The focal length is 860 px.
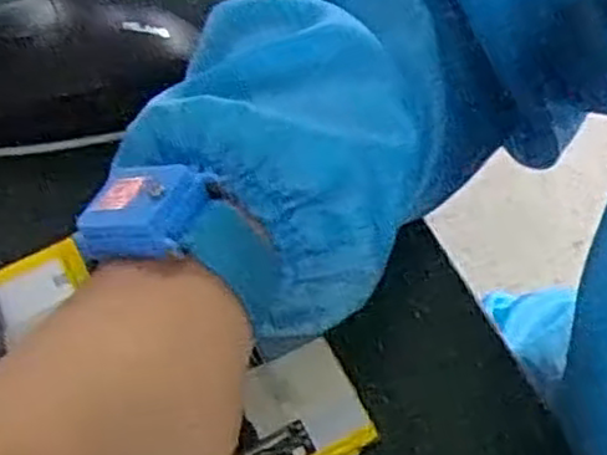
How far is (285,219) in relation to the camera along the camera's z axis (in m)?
0.247

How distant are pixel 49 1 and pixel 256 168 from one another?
168 mm

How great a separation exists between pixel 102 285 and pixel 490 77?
6.18 inches

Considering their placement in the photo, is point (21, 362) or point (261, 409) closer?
point (21, 362)

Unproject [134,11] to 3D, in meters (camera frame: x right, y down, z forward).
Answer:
(-0.070, -0.090, 0.358)

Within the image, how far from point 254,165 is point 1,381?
8.9 cm

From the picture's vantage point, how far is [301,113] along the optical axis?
0.856 feet

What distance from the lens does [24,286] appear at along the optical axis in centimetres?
32.2

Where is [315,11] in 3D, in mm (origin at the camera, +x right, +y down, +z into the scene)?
(4, -71, 281)

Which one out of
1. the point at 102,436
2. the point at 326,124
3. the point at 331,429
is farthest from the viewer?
the point at 331,429

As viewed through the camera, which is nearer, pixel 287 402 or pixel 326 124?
pixel 326 124

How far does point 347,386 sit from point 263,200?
0.274ft

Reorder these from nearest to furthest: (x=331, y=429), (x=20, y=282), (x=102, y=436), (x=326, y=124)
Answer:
(x=102, y=436) → (x=326, y=124) → (x=331, y=429) → (x=20, y=282)

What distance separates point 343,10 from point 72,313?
0.441 feet

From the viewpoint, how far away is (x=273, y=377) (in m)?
0.292

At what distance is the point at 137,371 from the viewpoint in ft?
0.694

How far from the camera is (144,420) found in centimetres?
20.9

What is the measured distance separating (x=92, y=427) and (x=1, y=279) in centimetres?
13.7

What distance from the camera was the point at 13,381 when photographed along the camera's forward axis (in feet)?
0.697

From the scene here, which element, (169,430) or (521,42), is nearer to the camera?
(169,430)

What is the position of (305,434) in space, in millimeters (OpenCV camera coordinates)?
(1, 69, 285)

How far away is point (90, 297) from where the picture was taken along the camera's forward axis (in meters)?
0.226

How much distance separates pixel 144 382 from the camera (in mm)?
211
